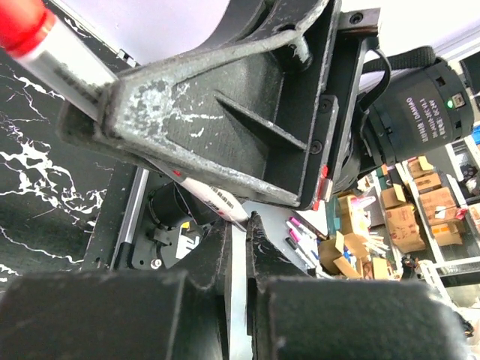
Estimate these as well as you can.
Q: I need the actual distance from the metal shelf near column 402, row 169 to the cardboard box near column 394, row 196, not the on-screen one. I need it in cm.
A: About 40.8 centimeters
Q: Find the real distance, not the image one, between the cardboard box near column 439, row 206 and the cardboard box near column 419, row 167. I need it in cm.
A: About 58.3 centimeters
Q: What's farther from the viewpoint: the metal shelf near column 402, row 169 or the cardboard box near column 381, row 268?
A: The metal shelf
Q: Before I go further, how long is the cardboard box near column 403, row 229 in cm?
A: About 51.4 centimeters
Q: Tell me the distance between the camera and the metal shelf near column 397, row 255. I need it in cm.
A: About 338.4 centimeters
